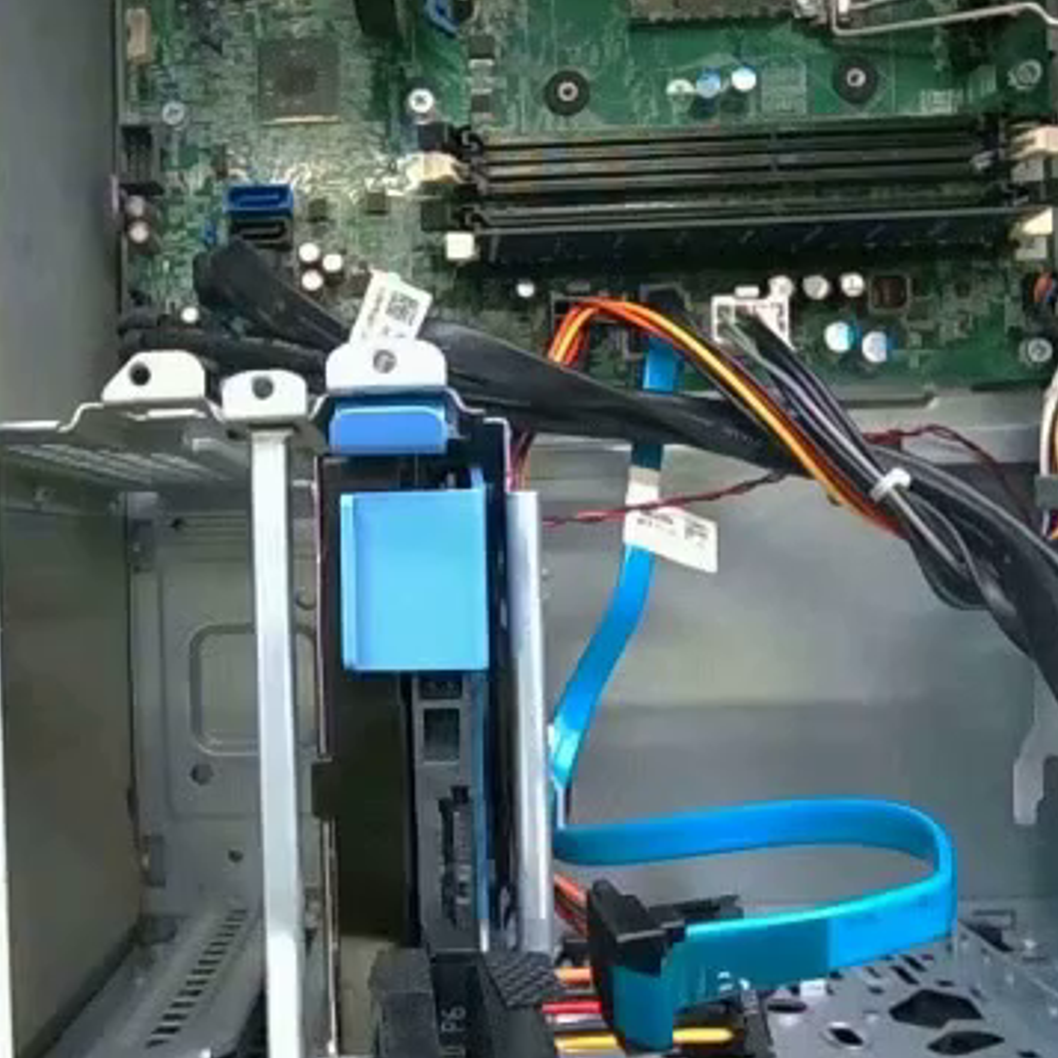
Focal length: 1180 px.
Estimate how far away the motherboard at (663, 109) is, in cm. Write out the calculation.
Actual span ≈ 24.2 cm
Opposite edges: (125, 109), (1050, 109)
Span in pixels = 1050 − 125 = 925 px
Distance = focal length × actual span / span in pixels = 1180 × 24.2 / 925 = 30.9 cm
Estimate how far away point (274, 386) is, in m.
0.172
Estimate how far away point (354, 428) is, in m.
0.167
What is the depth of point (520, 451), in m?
0.261
